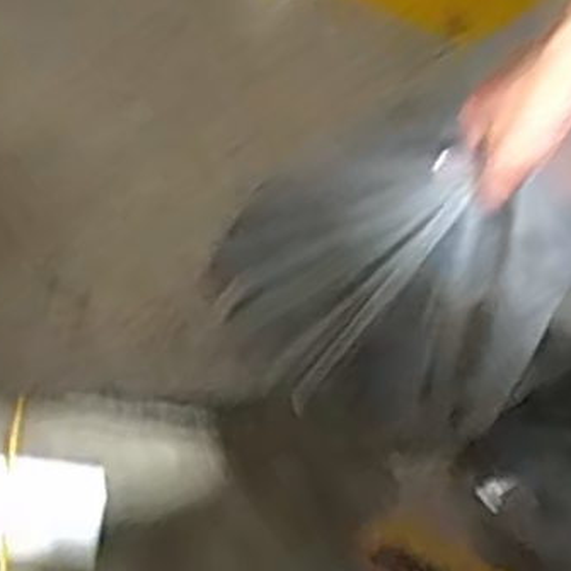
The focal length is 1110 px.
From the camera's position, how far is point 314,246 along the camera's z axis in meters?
0.899

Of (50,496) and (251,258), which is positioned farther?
(251,258)

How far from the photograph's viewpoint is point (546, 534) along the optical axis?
960 millimetres

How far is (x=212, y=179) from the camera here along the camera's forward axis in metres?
1.360

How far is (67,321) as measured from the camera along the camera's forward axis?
1.330 m

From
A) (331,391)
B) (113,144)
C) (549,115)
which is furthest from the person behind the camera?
(113,144)

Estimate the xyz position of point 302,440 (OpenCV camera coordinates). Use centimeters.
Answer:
(0.5, 5.0, 35.8)

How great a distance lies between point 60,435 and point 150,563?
0.051m

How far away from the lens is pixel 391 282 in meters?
0.814

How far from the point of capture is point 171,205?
1.343 meters

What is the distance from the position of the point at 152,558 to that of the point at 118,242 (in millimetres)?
990

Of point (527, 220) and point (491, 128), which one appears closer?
point (491, 128)

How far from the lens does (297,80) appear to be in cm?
141.0

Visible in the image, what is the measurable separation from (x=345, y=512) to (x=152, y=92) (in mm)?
1089

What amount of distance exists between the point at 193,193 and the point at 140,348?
8.35 inches

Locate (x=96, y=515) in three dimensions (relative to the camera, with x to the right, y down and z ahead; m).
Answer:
(-0.059, 0.071, 0.344)

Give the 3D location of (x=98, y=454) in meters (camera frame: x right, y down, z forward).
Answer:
(-0.060, 0.054, 0.352)

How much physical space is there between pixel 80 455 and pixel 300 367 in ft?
1.902

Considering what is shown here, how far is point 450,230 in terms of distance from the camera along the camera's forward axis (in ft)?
2.477

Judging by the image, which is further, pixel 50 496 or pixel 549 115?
pixel 549 115

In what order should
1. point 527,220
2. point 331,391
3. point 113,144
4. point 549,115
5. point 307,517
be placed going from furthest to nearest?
point 113,144
point 331,391
point 527,220
point 549,115
point 307,517

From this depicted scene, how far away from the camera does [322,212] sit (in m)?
0.910

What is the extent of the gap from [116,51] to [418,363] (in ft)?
2.253
